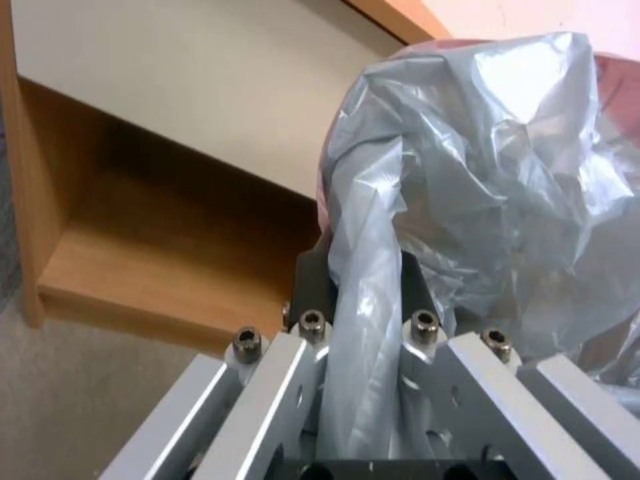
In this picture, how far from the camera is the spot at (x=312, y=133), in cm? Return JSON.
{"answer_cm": 29.9}
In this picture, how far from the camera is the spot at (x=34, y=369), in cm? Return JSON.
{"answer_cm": 38.8}
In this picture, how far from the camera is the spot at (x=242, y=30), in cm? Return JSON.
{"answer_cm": 24.7}
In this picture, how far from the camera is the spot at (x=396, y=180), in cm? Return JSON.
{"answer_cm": 12.0}
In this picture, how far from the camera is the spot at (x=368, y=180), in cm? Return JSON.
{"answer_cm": 11.6}
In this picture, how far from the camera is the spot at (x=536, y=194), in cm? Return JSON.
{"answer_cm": 13.4}
